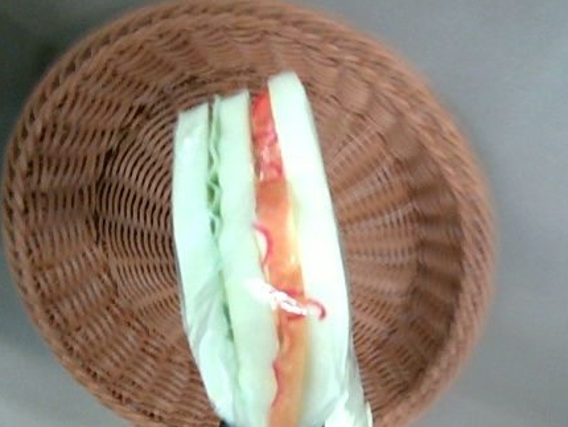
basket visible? Yes.
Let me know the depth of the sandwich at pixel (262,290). 14.6 cm.
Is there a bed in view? No.
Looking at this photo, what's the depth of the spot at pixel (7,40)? 35.0 cm.
